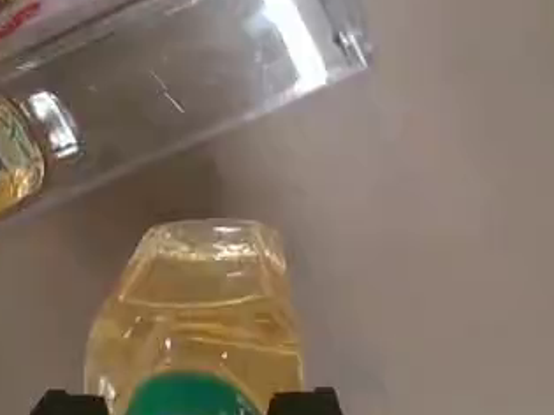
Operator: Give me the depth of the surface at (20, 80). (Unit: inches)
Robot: 14.4 inches.
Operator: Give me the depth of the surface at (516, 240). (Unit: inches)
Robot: 16.0 inches.
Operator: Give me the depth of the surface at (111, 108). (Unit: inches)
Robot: 14.7 inches.
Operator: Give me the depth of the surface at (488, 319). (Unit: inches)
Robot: 16.4 inches.
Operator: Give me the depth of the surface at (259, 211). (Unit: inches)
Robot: 15.4 inches.
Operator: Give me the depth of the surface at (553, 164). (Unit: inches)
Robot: 15.7 inches.
